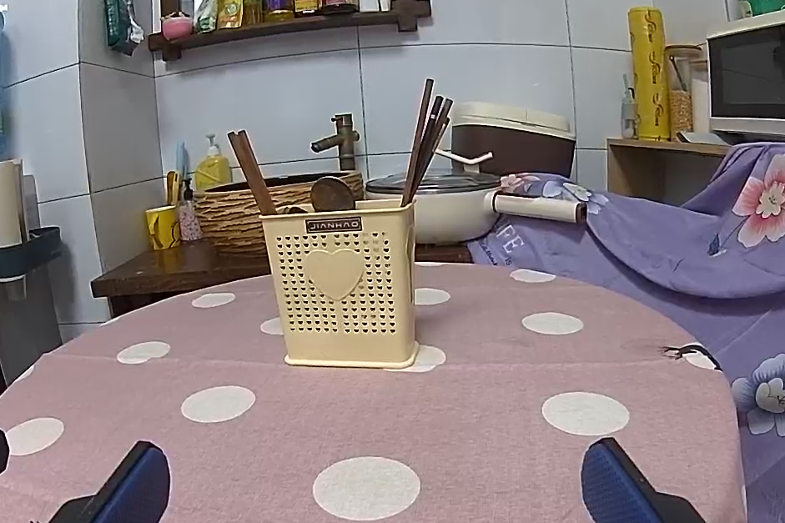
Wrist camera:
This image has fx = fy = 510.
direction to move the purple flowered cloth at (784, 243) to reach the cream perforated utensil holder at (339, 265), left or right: left
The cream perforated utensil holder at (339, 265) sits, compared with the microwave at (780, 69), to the left in the photo.
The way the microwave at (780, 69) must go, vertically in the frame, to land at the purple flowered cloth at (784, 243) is down.
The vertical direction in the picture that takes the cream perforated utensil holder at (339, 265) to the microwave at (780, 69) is up.
